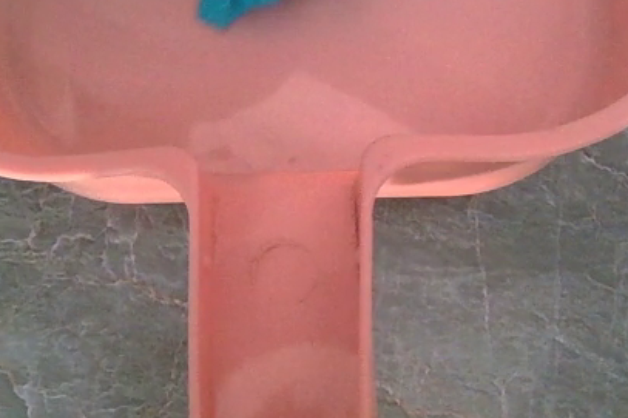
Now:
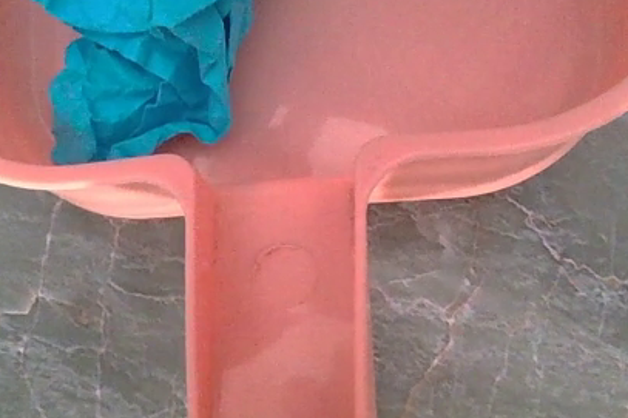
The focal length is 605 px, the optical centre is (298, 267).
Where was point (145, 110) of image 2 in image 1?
moved
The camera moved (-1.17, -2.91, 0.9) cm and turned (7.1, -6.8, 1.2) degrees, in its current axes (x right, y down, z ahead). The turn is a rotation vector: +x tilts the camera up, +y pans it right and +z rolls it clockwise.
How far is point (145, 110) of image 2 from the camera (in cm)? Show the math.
Same point in image 1: it moved, so can't triangulate
Depth: about 11.6 cm
